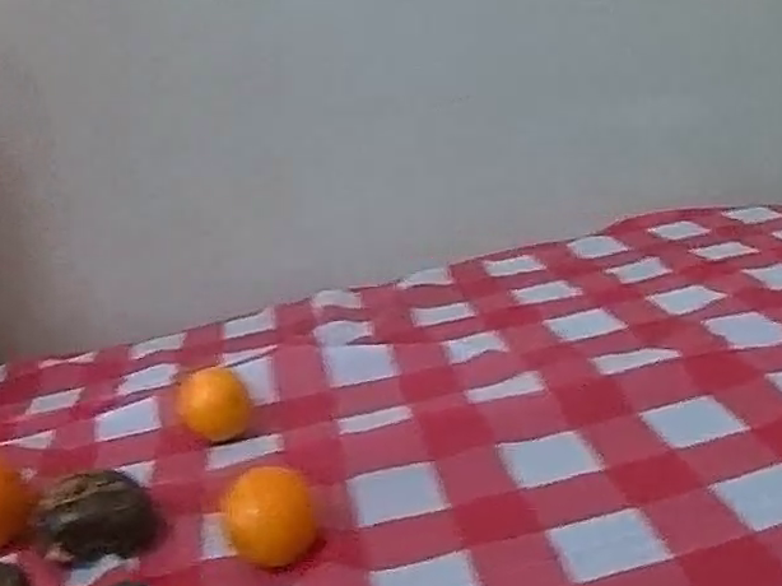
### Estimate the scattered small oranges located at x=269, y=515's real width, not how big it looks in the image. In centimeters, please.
3.2 cm.

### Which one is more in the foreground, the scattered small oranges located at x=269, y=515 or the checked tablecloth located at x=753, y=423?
The scattered small oranges.

